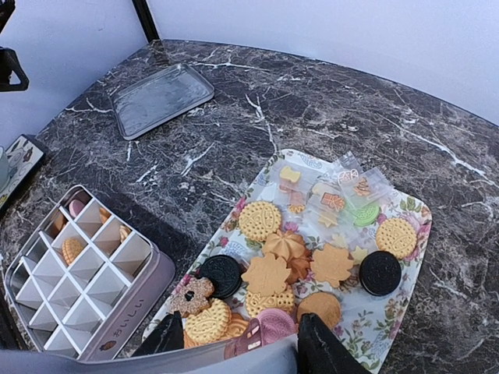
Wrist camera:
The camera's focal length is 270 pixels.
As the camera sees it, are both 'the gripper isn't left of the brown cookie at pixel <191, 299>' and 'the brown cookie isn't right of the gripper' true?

yes

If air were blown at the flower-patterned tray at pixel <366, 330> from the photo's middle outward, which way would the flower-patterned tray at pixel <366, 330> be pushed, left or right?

right

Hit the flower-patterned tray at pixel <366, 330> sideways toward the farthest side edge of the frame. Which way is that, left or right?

left

